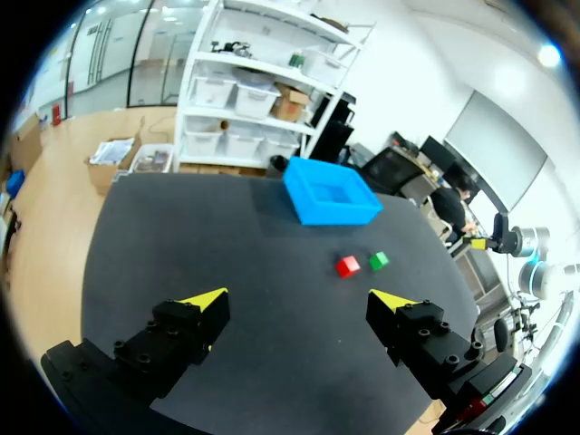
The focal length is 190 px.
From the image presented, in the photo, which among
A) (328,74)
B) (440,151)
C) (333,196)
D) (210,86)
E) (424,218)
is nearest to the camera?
(333,196)

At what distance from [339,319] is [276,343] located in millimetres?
119

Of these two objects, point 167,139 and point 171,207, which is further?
point 167,139

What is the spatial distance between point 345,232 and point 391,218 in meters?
0.28

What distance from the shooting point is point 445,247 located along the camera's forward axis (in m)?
0.70

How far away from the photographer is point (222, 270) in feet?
0.87

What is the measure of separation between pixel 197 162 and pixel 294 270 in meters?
1.44

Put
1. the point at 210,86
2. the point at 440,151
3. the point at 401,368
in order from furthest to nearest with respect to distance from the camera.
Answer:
the point at 440,151 > the point at 210,86 > the point at 401,368

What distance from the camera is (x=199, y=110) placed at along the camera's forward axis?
100.8 cm

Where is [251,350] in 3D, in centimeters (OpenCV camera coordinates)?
(-6.2, 17.1, 20.8)

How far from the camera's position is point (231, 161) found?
1.45 meters

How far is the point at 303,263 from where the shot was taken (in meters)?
0.34

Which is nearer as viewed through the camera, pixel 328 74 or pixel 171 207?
pixel 171 207

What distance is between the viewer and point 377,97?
1815 millimetres

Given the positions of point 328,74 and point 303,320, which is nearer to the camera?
point 303,320

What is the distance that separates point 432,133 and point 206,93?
10.651 ft

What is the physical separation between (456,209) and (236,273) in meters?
1.92

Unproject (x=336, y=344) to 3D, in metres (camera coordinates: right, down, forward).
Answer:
(0.062, 0.197, 0.257)

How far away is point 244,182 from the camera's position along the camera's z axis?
0.43m

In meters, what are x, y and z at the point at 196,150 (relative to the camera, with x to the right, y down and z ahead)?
(-0.796, -0.555, 1.269)

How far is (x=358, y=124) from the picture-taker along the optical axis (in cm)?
208.3

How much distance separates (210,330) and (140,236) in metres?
0.25

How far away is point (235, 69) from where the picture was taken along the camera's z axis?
1.12m
